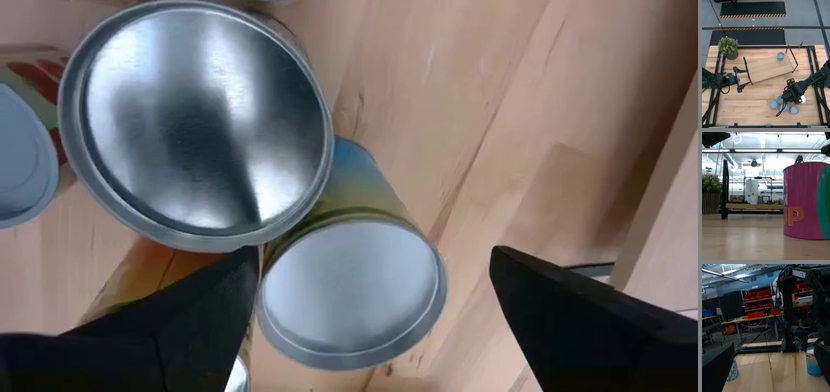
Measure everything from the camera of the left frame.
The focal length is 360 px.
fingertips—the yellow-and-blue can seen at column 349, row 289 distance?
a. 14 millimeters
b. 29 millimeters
a.
